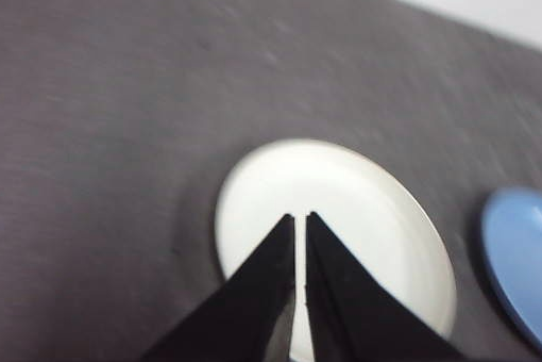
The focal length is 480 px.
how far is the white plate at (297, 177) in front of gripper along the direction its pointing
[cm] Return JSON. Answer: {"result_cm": 28.1}
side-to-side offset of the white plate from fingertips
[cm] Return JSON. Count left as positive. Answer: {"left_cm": 0.5}
